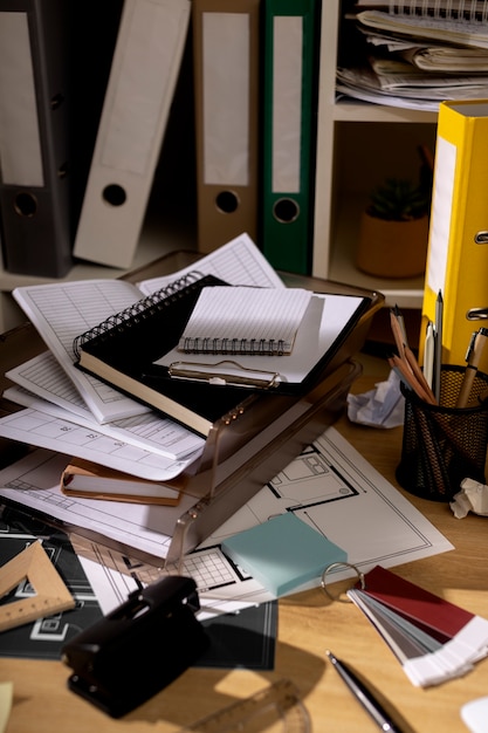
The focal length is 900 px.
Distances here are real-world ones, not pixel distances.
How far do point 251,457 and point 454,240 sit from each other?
311 millimetres

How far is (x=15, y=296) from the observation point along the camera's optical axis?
3.31ft

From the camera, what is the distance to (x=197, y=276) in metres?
1.11

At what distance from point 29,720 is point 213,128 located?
76cm

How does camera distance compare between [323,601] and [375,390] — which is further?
[375,390]

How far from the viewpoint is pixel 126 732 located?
0.64m

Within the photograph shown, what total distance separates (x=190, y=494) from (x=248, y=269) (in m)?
0.38

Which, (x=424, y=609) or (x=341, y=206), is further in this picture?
(x=341, y=206)

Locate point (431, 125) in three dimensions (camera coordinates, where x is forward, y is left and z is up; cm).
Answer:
(140, -29, 37)

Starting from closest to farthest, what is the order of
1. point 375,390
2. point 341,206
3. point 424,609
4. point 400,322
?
point 424,609 → point 400,322 → point 375,390 → point 341,206

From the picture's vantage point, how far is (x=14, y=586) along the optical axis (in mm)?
780

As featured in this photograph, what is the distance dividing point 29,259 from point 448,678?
79cm

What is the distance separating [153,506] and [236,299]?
0.92 ft

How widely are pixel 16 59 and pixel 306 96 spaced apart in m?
0.35

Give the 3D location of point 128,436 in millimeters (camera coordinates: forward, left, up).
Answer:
(866, 111, -67)

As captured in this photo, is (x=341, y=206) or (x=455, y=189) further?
(x=341, y=206)

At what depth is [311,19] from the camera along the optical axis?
108 cm

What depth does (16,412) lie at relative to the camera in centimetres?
93

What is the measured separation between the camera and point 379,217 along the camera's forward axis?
48.4 inches

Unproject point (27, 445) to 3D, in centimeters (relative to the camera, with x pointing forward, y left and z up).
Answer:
(97, 23, -9)

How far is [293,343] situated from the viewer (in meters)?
0.95

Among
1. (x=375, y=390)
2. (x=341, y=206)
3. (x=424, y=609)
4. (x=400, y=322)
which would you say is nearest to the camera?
(x=424, y=609)

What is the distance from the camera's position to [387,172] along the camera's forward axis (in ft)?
4.80
